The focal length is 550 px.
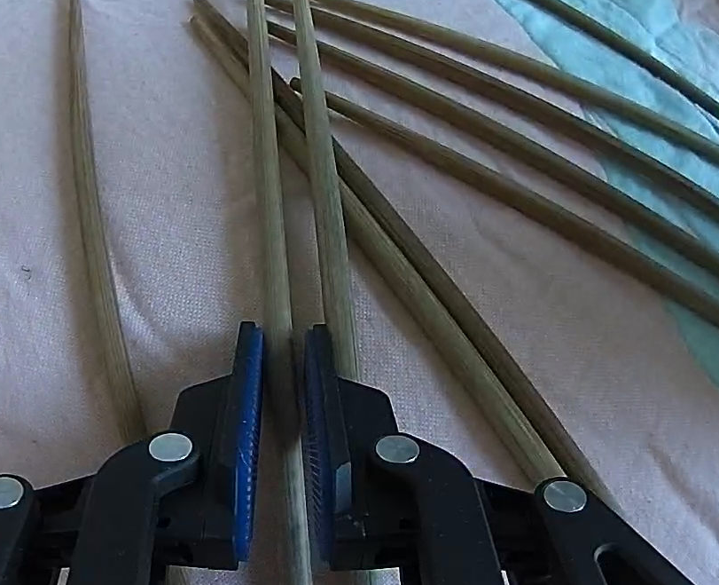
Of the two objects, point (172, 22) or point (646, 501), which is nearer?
point (646, 501)

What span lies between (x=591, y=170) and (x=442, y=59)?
6.9cm

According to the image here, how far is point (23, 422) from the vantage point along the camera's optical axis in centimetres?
10.7

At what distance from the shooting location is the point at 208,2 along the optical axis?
0.183m

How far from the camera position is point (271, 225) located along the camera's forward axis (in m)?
0.142

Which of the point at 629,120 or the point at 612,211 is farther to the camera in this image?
the point at 629,120

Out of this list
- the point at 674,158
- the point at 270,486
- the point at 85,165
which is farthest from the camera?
the point at 674,158

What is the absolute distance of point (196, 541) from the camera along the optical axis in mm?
67

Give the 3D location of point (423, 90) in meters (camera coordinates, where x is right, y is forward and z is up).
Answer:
(0.023, 0.178, 0.068)

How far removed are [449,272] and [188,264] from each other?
70mm

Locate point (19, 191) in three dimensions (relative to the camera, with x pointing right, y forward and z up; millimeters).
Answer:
(-96, 132, 26)

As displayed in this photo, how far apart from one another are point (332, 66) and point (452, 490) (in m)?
0.153

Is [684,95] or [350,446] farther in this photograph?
[684,95]

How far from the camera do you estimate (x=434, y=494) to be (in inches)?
2.93

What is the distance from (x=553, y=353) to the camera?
0.145 metres

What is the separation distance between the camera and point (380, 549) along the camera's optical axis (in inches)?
2.84

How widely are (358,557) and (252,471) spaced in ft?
0.085

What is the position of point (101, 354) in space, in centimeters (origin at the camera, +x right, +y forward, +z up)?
(-6.0, 11.9, -1.6)

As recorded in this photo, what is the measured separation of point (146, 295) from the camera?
0.128 metres

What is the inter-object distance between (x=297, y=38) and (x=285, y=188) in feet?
0.211

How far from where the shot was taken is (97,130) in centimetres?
14.7

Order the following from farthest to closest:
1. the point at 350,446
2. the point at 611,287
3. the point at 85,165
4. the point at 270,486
1. the point at 611,287
2. the point at 85,165
3. the point at 270,486
4. the point at 350,446

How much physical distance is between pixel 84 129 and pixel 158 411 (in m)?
0.089
